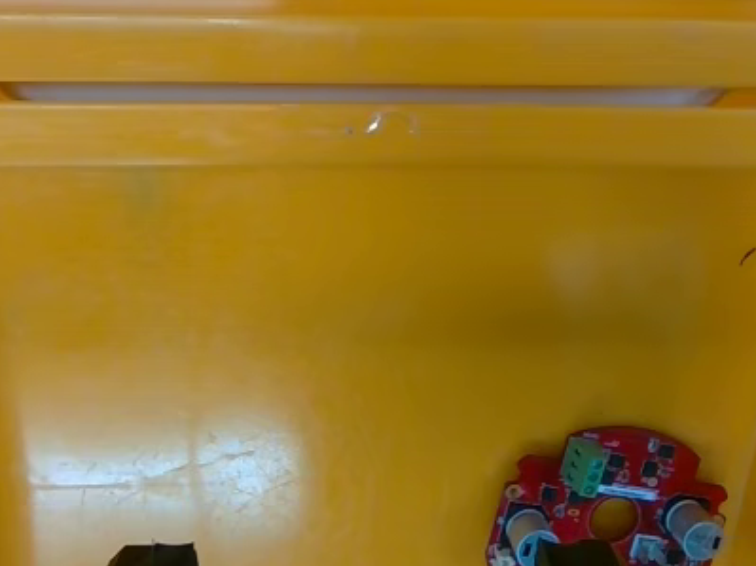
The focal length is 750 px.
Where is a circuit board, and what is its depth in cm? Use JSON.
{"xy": [669, 532], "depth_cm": 28.1}
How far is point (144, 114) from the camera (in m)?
0.16
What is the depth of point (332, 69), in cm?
16.3
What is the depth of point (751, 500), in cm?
29.0
